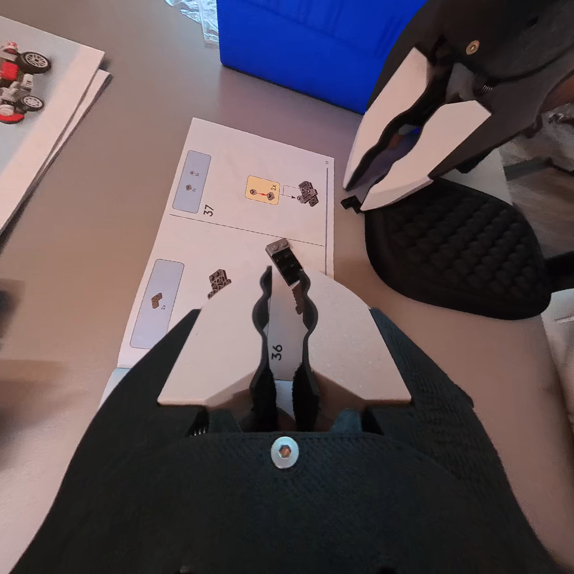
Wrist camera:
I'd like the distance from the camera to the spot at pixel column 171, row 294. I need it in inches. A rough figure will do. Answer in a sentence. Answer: The camera is separated from the spot at pixel column 171, row 294 by 6 inches.
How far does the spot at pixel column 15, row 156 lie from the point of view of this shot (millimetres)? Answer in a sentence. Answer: Seen from the camera, the spot at pixel column 15, row 156 lies at a depth of 150 millimetres.
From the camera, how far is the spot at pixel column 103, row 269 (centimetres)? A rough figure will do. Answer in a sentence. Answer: The spot at pixel column 103, row 269 is at a depth of 14 centimetres.
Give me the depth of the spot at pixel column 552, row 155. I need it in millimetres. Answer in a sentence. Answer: The camera sees the spot at pixel column 552, row 155 at a depth of 1885 millimetres.
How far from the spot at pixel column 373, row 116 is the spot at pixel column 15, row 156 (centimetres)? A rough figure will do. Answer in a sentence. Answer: distance from the spot at pixel column 15, row 156 to the spot at pixel column 373, row 116 is roughly 24 centimetres
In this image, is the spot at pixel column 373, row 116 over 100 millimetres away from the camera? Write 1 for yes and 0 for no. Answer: 1
